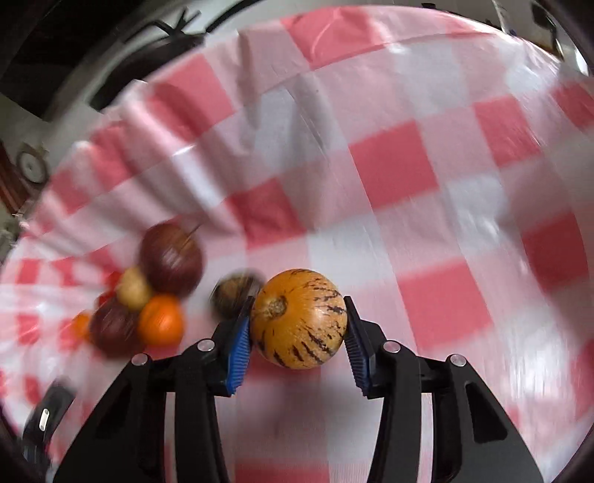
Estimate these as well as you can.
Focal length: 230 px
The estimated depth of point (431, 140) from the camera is 133 millimetres.
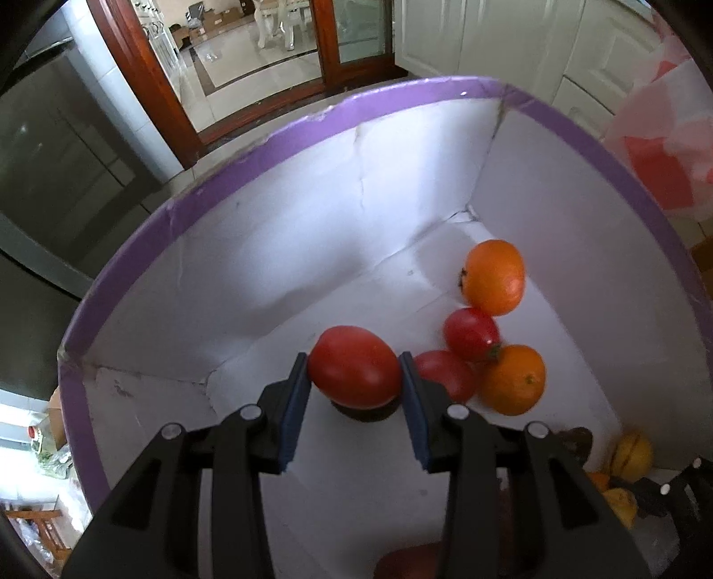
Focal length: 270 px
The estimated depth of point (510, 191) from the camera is 144 millimetres.
